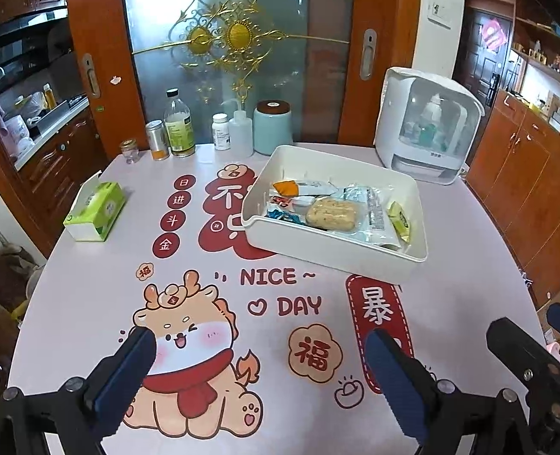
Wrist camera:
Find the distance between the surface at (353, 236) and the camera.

43.3 cm

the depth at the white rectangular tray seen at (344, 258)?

41.2 cm

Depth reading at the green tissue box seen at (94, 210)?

43.7 cm

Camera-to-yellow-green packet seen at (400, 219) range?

44.6 cm

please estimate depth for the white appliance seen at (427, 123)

56.9 cm

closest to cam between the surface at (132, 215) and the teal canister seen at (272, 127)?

the surface at (132, 215)

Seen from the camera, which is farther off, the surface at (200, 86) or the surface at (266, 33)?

the surface at (200, 86)

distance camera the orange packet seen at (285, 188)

49.6 cm

